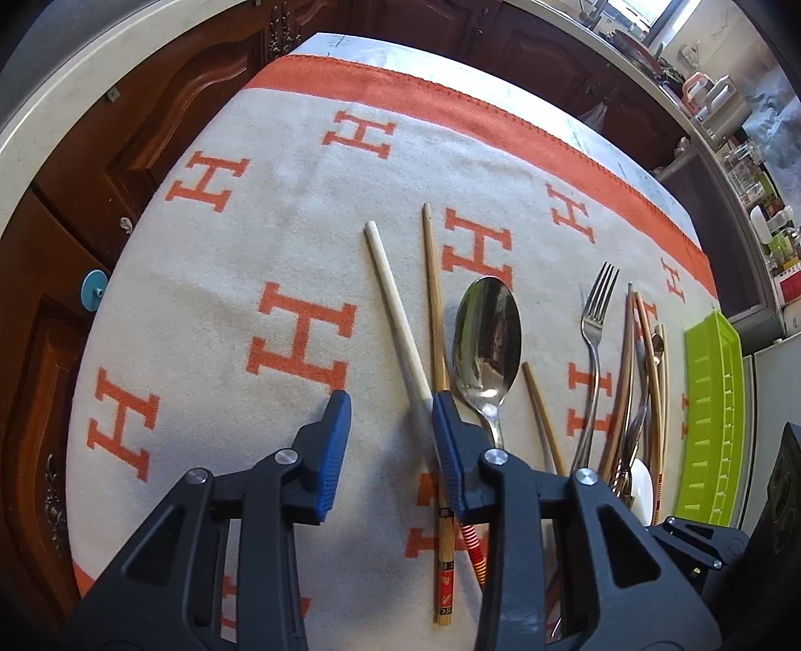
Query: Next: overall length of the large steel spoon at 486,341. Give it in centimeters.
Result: Best guess, 6.4 cm.
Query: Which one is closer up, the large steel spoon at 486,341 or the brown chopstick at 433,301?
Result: The large steel spoon is closest.
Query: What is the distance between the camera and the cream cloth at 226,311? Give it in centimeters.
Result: 13.0 cm.
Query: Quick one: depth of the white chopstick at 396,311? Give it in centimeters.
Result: 14.6 cm, roughly.
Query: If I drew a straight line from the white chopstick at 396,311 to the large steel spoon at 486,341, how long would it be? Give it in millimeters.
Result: 44 mm or so.
